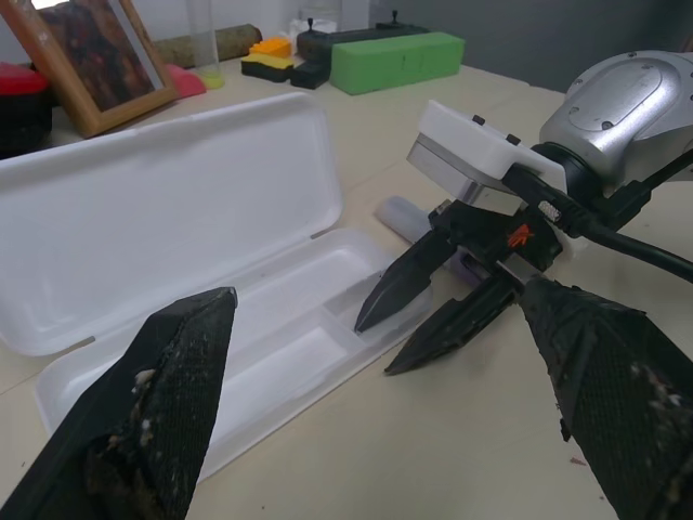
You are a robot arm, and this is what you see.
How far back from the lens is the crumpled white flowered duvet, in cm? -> I don't see any crumpled white flowered duvet in this image.
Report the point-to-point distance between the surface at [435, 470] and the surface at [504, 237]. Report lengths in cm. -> 10.9 centimetres
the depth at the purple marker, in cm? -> 32.6 centimetres
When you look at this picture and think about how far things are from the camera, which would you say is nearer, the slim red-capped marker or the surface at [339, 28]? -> I don't see the slim red-capped marker anywhere in the frame.
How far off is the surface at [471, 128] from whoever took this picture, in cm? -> 15.6 centimetres
